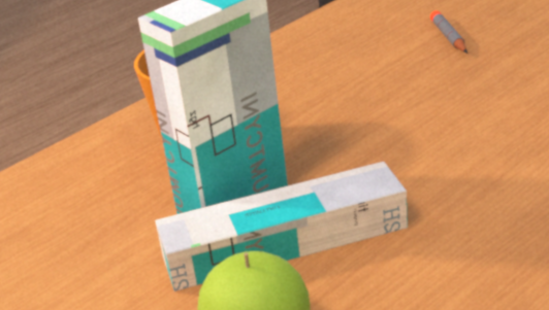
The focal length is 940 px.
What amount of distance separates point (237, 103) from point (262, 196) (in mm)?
71

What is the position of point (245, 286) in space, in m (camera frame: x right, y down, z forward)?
(-0.018, 0.080, 0.569)

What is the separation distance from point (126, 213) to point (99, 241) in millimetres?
38

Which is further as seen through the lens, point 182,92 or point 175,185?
point 175,185

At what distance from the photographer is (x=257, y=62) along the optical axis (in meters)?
0.688

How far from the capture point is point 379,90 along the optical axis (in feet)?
2.896

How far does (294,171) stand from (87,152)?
7.65 inches

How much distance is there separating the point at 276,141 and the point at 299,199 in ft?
0.208

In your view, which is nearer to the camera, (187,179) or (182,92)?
(182,92)

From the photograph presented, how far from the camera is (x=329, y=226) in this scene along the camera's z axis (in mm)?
680

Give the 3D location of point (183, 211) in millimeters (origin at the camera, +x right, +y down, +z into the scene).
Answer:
(-71, 44, 731)

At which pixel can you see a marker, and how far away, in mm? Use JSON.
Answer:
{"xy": [448, 31], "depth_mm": 946}

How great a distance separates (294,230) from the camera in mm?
673

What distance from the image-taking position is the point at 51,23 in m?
2.845

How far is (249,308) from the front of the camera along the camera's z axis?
22.21 inches

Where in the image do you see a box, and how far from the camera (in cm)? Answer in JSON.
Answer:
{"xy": [284, 221], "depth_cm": 66.7}

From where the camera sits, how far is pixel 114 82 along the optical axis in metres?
2.472

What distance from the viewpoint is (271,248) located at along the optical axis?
2.215ft

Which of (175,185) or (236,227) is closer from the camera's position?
(236,227)
